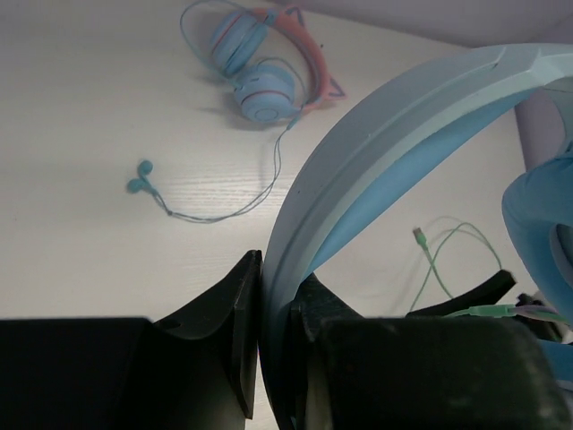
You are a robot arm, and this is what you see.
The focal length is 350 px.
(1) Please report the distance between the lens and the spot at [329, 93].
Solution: 55.5 centimetres
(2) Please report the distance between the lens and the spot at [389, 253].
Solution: 59.3 centimetres
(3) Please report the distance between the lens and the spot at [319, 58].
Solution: 55.8 centimetres
